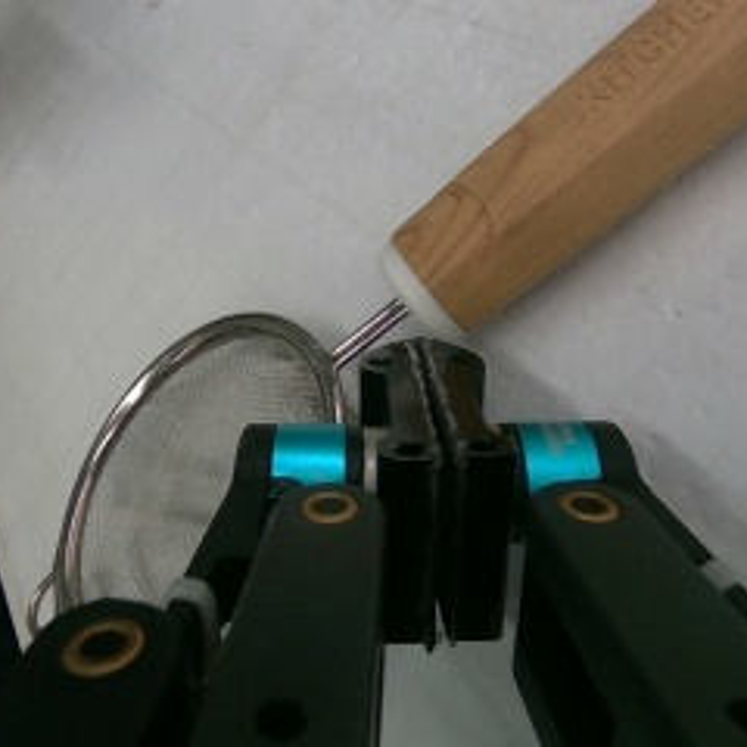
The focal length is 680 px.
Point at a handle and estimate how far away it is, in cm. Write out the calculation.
Position in the image: (633, 147)
Endpoints: (584, 65), (672, 178)
Size in the image = √((672 - 584)² + (178 - 65)²) = 143 px
Physical size ≈ 2.1 cm
Distance from the camera = focal length × physical size / size in the image = 680 × 2.1 / 143 = 10.0 cm
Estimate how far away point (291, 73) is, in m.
0.17
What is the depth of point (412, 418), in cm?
8.0
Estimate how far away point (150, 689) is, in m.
0.05
